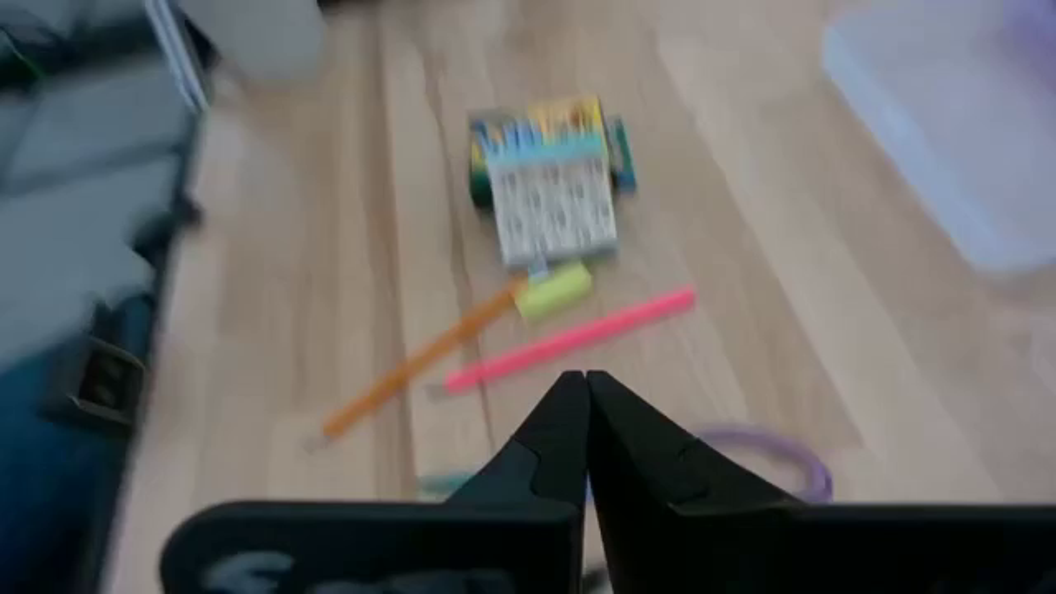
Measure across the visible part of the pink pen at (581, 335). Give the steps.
True size ≈ 16.1 cm
Opposite edges: (444, 386), (695, 294)
Size in the image = √((695 − 444)² + (386 − 294)²) = 267 px
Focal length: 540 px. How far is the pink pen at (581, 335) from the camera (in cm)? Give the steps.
Distance from the camera = focal length × true size ÷ size in the image = 540 × 16.1 ÷ 267 = 32.6 cm
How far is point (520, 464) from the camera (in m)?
0.066
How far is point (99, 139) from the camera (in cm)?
185.3
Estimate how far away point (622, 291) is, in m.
0.335
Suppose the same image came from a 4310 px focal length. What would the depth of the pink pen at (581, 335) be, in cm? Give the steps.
Distance from the camera = focal length × true size ÷ size in the image = 4310 × 16.1 ÷ 267 = 259.9 cm
